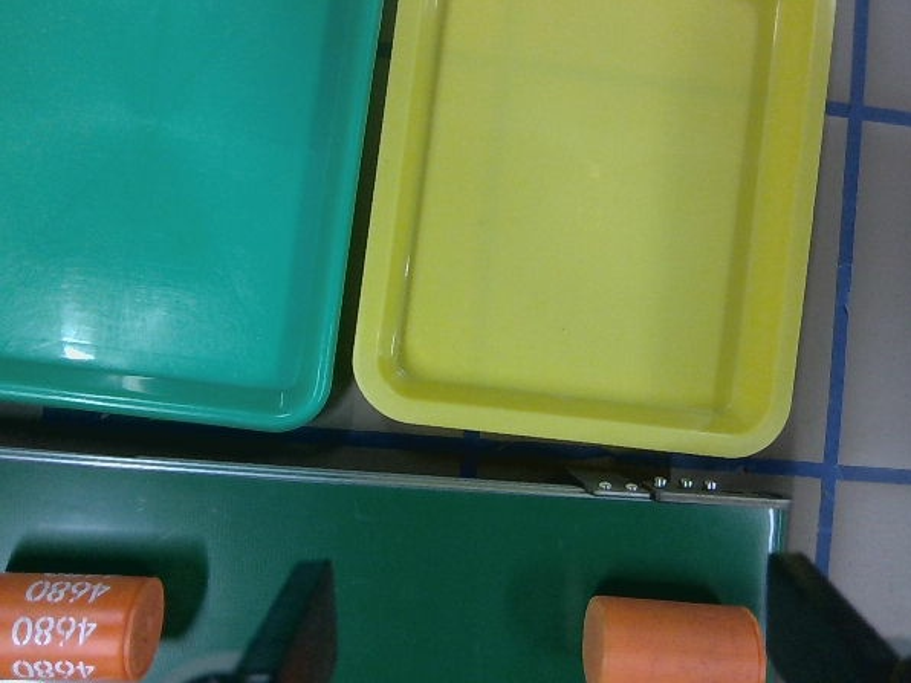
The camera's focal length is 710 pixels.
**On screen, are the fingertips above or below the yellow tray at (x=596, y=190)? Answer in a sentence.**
The fingertips appear below the yellow tray at (x=596, y=190) in the 2D image.

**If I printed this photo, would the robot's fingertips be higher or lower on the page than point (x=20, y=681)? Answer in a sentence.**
In the photo, the robot's fingertips appear higher than point (x=20, y=681).

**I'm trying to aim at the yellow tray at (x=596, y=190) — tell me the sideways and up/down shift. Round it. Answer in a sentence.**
Jog 5 cm to the right and 10 cm up.

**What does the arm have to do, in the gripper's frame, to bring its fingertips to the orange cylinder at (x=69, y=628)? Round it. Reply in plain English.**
21 cm to the left, 10 cm down and 15 cm forward in the hand's frame.

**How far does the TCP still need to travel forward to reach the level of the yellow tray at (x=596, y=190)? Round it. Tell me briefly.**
Estimated 30 cm.

